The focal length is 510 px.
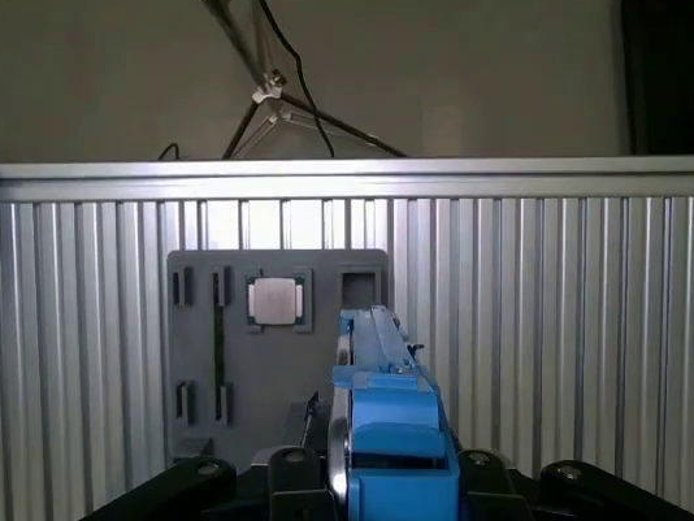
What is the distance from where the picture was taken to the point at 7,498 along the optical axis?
1.598ft

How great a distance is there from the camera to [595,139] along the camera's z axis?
50.20 inches

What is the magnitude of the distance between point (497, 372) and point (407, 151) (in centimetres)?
86.7

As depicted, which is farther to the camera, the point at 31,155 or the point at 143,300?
the point at 31,155

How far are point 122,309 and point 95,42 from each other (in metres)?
1.081

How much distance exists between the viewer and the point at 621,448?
1.615 ft

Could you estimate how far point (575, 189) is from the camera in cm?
48.2

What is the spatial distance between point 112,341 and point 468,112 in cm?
104.8

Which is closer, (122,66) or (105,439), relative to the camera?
(105,439)

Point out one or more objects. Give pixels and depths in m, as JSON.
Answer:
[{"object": "disk", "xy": [394, 470], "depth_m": 0.097}]

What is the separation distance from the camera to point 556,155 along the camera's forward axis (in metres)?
1.277

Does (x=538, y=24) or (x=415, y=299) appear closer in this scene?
(x=415, y=299)

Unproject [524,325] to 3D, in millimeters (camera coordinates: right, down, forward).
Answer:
(168, 62, 485)

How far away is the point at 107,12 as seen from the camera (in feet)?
4.174

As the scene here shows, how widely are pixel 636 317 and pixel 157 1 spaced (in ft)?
4.261

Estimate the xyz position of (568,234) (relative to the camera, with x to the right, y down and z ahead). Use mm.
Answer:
(209, -24, 483)

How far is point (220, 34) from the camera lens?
127.6 cm

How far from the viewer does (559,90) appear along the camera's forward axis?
50.06 inches
